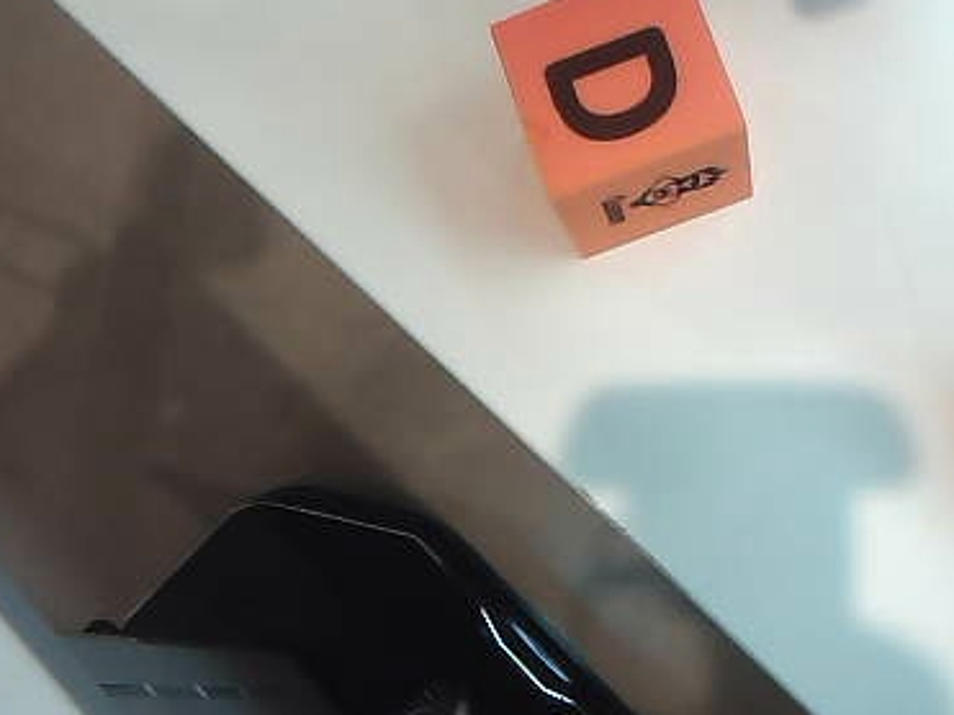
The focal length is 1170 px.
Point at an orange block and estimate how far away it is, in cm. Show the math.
Location: (626, 104)
Edge pixels: (531, 143), (723, 69)
Apparent size = sqrt((723 - 531)**2 + (143 - 69)**2) = 206 px
Real size ~ 5.0 cm
Depth = focal length * real size / apparent size = 1170 * 5.0 / 206 = 28.4 cm
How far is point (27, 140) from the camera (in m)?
1.259
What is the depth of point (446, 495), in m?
1.117
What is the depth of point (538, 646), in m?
1.062
